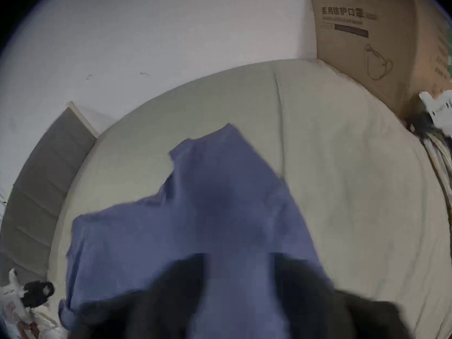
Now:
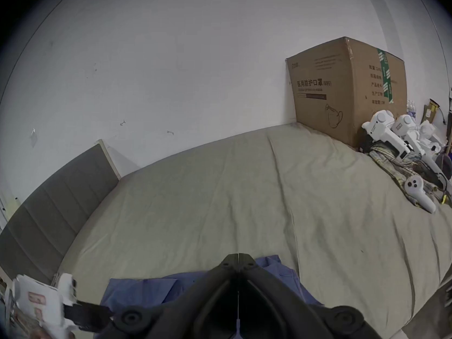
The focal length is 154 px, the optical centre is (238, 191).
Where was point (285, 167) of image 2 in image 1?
[297, 134]
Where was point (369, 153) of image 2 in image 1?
[422, 140]
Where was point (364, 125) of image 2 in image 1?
[422, 95]
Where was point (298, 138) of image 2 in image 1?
[320, 81]
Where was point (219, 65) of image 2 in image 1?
out of view
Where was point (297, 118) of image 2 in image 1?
[319, 53]
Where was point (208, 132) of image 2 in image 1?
[193, 67]
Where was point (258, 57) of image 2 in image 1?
out of view
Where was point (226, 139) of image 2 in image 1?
[216, 74]
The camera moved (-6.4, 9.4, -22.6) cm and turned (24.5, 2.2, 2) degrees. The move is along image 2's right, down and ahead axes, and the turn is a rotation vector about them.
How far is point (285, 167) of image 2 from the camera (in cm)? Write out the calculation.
In image 1: (297, 134)
Lens distortion: too large to triangulate
Depth ≈ 52.0 cm
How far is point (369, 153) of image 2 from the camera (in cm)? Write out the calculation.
In image 1: (422, 140)
Lens distortion: too large to triangulate
Depth ≈ 47.5 cm
